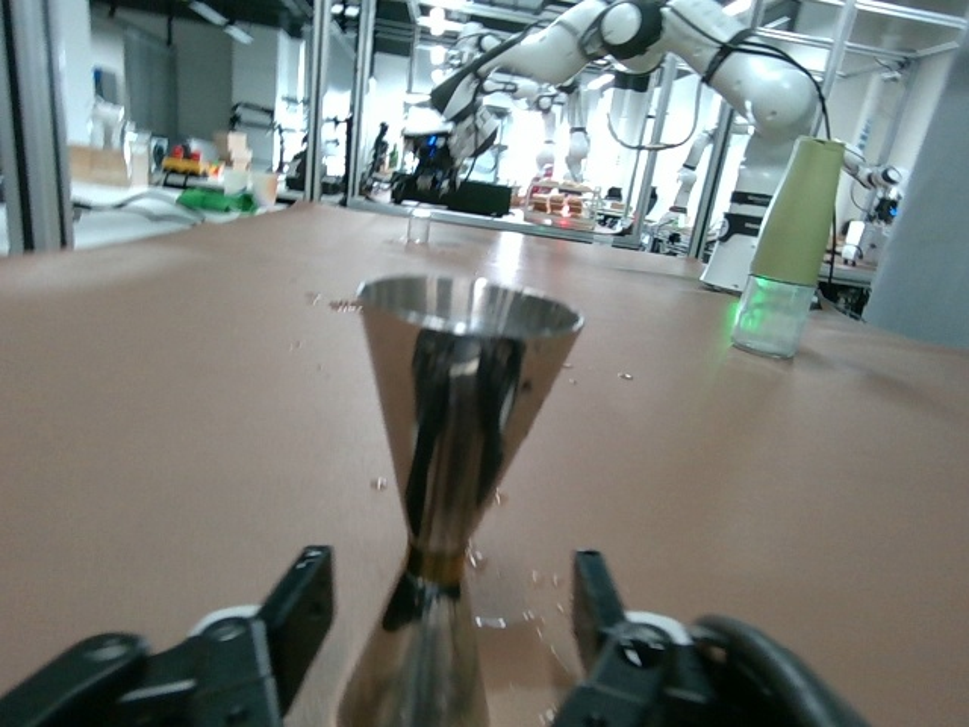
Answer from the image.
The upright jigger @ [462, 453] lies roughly 6.3 cm from the fingertips.
